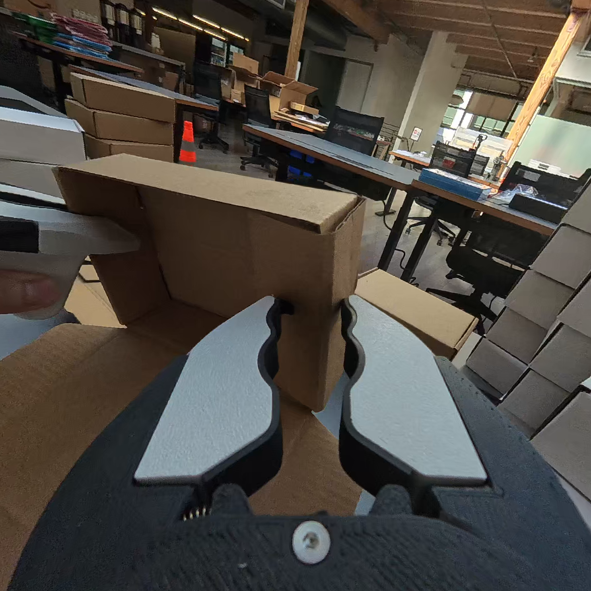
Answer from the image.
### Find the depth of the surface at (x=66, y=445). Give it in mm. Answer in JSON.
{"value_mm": 160}

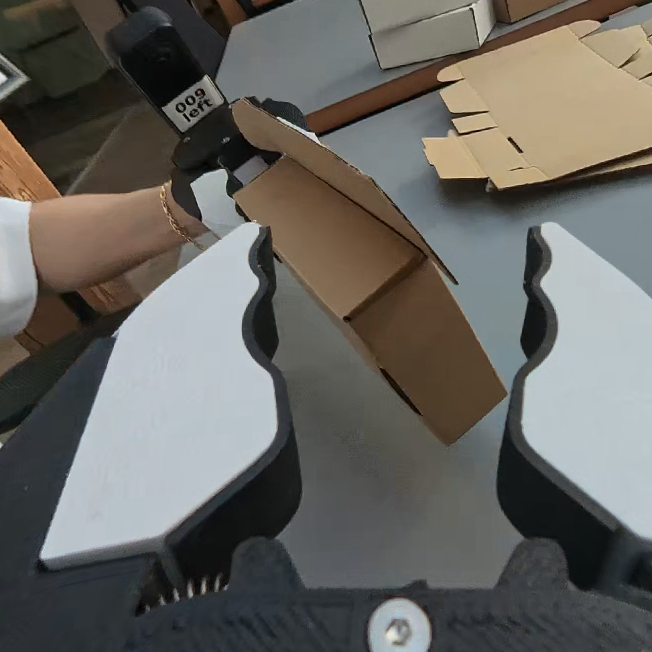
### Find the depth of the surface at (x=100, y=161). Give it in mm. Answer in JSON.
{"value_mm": 4138}

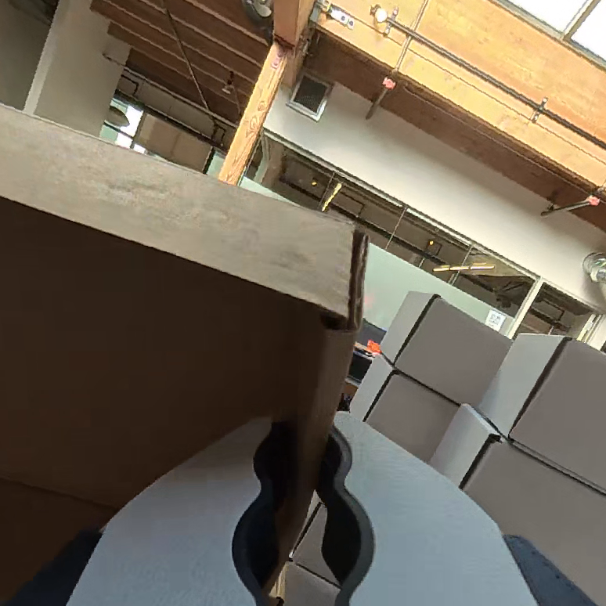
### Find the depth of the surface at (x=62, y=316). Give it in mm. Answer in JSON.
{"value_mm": 149}

